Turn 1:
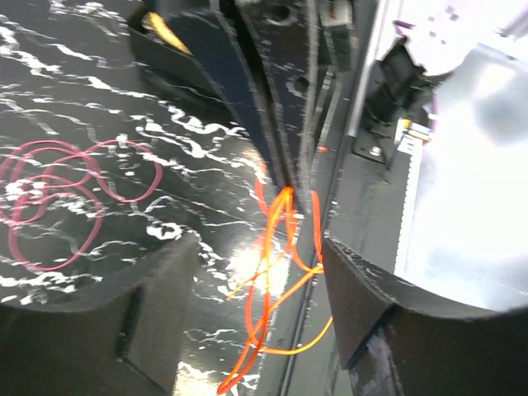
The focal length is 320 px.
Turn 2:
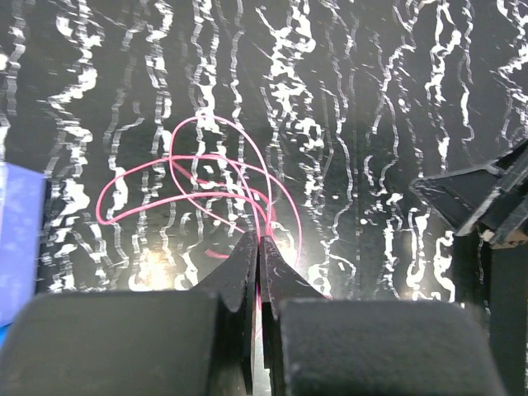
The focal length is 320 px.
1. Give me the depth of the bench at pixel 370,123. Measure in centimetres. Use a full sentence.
Along the camera's viewing axis, the bench at pixel 370,123 is 43.1 cm out.
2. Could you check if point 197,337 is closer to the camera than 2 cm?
no
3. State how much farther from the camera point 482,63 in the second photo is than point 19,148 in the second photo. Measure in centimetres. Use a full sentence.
Behind point 19,148 in the second photo, at a greater camera distance, sits point 482,63 in the second photo, by 6.7 cm.
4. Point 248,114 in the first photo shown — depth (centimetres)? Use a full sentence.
The range from the camera to point 248,114 in the first photo shown is 14.3 cm.
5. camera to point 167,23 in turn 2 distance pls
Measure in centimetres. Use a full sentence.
Point 167,23 in turn 2 is at a depth of 41.8 cm.
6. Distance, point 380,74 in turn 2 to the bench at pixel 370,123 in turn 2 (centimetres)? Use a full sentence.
distance from point 380,74 in turn 2 to the bench at pixel 370,123 in turn 2 is roughly 7.2 cm
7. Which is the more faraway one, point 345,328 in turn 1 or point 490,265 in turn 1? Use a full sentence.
When point 345,328 in turn 1 and point 490,265 in turn 1 are compared by camera distance, the farther is point 490,265 in turn 1.
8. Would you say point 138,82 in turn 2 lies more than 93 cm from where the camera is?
no
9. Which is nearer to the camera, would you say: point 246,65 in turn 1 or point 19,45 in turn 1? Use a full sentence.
Measured from the camera, the closer of point 246,65 in turn 1 and point 19,45 in turn 1 is point 246,65 in turn 1.
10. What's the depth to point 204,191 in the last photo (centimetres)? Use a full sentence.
The depth at point 204,191 in the last photo is 40.4 cm.
